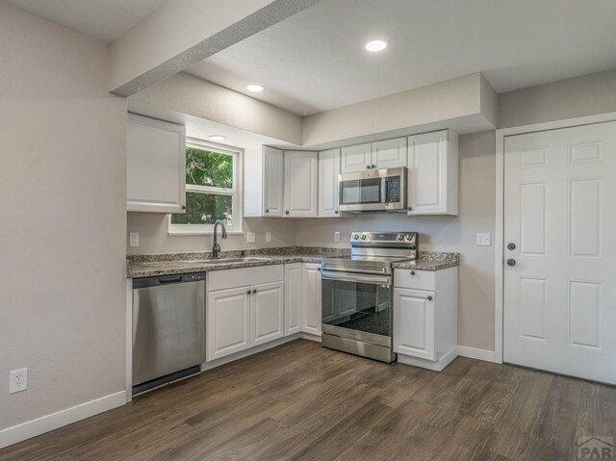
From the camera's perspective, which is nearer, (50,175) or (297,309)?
(50,175)

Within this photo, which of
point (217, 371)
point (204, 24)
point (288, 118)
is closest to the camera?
point (204, 24)

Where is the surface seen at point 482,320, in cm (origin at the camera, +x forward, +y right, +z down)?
(333, 160, 83)

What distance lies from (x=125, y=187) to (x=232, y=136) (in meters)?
1.27

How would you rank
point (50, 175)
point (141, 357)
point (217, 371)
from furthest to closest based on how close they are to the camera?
point (217, 371) > point (141, 357) > point (50, 175)

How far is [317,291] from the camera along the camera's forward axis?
3.73m

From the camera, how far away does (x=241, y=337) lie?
3193mm

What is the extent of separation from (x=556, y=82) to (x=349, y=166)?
1.89 m

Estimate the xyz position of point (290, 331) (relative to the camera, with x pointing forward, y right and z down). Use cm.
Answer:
(370, -18, 103)

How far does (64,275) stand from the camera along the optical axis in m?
2.18

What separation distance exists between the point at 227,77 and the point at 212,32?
4.11ft

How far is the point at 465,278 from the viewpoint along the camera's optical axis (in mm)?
3412

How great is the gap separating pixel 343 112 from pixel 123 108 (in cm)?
199

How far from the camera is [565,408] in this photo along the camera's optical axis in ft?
7.91

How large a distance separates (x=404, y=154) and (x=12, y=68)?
291 centimetres

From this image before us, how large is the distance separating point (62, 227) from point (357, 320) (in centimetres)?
244

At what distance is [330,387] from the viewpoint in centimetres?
272

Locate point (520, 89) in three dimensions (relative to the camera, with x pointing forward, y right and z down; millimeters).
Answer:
(3152, 1845, -1221)

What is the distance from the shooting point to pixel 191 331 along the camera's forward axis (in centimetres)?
280

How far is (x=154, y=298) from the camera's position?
259cm

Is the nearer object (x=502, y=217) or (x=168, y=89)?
(x=168, y=89)

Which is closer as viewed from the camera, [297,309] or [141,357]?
[141,357]

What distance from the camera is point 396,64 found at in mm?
2693
